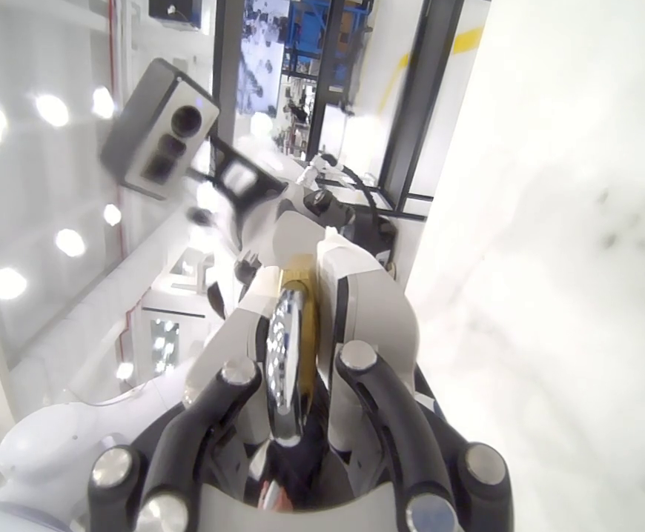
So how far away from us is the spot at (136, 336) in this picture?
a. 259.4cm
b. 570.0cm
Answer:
b.
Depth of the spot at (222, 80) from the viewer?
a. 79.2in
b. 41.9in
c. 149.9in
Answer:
b.
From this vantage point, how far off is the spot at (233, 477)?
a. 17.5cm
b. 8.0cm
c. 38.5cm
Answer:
b.
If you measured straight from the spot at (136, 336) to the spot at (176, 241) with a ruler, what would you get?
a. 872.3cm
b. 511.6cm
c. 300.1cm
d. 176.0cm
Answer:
d.
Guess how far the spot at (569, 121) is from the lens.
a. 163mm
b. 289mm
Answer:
b.
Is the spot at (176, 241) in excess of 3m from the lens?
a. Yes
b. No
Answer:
a.
